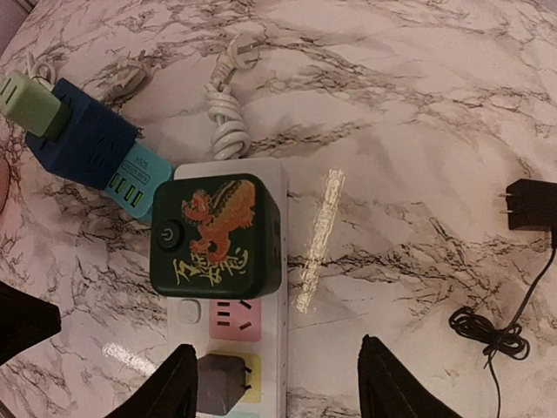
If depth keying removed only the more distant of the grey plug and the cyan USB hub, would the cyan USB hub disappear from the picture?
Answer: yes
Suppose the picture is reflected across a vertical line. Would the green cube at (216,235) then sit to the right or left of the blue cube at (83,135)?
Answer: left
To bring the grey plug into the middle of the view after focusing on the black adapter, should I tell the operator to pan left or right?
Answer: left
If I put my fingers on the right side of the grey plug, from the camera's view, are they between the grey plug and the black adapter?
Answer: yes
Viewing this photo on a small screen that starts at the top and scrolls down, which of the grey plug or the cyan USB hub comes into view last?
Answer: the grey plug
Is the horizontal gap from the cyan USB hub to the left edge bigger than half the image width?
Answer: no
